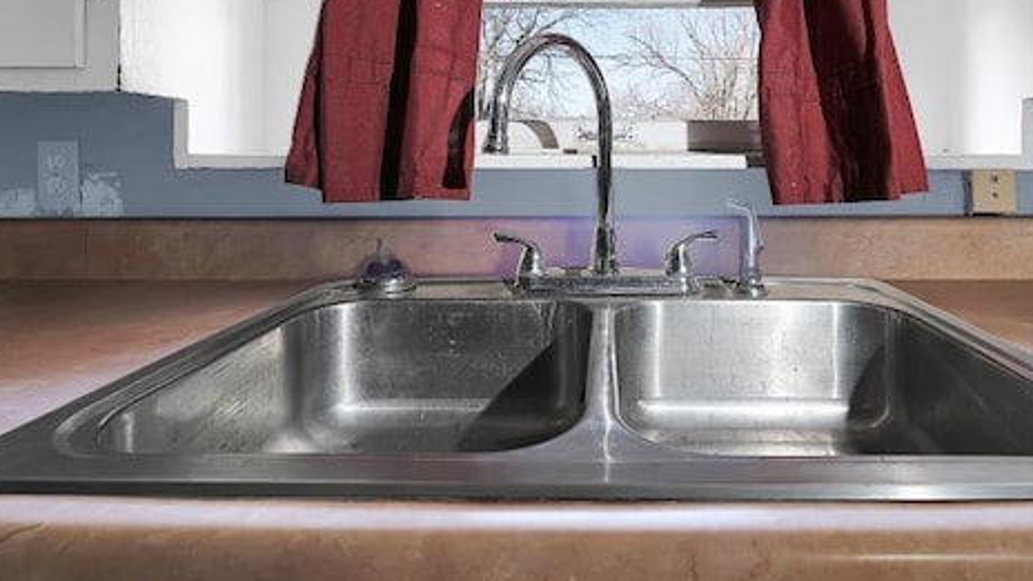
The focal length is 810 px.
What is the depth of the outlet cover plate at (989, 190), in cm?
133.6
